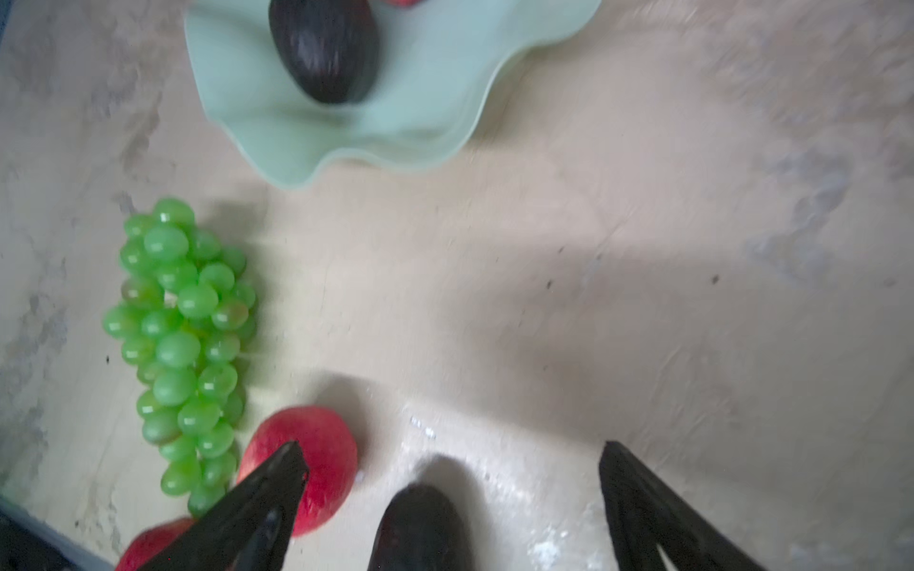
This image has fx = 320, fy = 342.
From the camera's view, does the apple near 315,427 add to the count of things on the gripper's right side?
no
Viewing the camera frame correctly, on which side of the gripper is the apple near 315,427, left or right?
left
